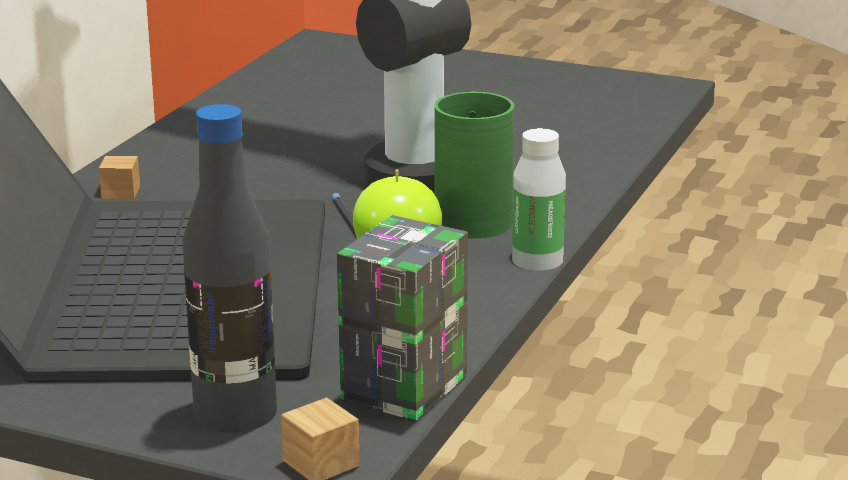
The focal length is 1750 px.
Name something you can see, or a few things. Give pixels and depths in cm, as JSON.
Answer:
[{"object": "mug", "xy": [474, 162], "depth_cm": 151.4}, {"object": "laptop", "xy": [122, 272], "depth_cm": 145.6}]

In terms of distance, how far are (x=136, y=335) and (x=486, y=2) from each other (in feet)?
11.434

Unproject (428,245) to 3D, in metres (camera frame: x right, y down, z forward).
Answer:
(0.003, 0.004, 1.244)

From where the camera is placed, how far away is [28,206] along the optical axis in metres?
1.459

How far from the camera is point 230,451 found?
121.9 cm

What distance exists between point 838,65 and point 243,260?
3.288 metres

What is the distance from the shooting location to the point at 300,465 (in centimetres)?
118.8

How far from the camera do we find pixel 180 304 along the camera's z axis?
140.0 cm

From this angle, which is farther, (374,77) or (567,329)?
(567,329)

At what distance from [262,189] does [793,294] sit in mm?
1674

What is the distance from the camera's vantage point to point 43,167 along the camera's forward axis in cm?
153.0

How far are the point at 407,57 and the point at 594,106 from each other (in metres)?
0.361

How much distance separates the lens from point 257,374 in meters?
1.231

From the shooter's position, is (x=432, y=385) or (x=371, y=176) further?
(x=371, y=176)

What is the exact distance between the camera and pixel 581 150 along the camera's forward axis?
1736mm

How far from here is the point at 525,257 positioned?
1482 millimetres

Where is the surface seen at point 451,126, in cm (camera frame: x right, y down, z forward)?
(2.4, -9.8, 150.7)

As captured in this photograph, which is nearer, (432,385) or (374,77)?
(432,385)
